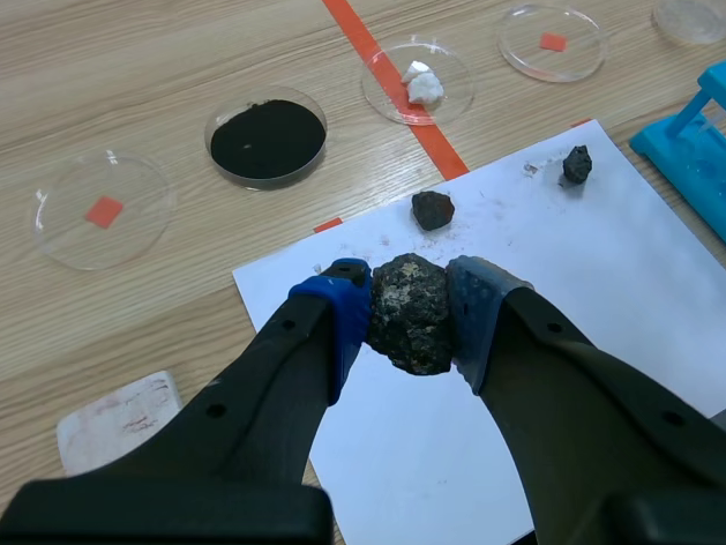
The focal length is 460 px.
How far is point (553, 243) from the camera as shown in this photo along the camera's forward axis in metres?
0.300

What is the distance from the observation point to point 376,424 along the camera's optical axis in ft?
0.812

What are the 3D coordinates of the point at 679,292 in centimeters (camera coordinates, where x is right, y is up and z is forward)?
(20.3, -1.3, 28.7)

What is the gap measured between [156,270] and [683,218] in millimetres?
355

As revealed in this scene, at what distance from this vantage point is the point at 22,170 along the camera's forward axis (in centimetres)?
31.4

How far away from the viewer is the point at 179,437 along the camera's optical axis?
70mm

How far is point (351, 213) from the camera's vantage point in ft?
1.003

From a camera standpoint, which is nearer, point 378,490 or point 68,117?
point 378,490

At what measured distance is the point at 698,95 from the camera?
0.972 feet

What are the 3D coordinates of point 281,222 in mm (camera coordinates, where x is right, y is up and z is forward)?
(-54, 33, 301)

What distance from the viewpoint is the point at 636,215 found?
31.1cm

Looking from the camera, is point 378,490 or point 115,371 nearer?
point 378,490

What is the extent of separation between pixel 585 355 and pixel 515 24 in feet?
1.292

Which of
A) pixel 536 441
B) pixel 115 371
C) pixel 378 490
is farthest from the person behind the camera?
pixel 115 371

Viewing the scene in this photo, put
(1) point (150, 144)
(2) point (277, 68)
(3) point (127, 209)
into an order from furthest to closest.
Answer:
(2) point (277, 68) → (1) point (150, 144) → (3) point (127, 209)

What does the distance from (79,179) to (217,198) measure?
9.8 cm

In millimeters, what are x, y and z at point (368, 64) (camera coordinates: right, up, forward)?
(5, 168, 368)

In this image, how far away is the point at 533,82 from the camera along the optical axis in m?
0.364

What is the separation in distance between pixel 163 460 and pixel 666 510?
6.4 cm

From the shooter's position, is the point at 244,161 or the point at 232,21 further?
the point at 232,21

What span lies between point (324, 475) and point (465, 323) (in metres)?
0.151

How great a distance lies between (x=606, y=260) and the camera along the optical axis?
29.5 centimetres

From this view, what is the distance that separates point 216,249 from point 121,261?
0.059 m
